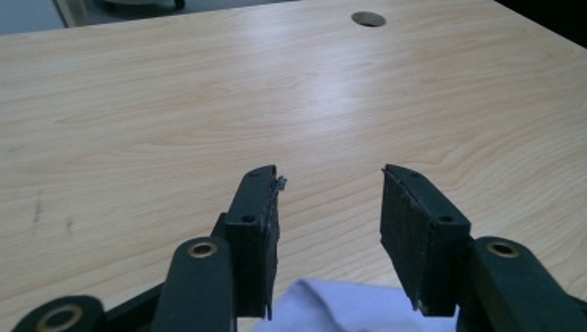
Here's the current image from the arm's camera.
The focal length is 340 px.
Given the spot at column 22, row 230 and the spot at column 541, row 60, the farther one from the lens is the spot at column 541, row 60.
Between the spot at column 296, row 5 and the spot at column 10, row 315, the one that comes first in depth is the spot at column 10, row 315.
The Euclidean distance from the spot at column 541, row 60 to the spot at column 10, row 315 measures 576 mm.
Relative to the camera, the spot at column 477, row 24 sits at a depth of 494 mm.
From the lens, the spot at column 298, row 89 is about 357 mm away.
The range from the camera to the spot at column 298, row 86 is 361 mm.
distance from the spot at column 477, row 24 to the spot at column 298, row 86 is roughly 315 mm
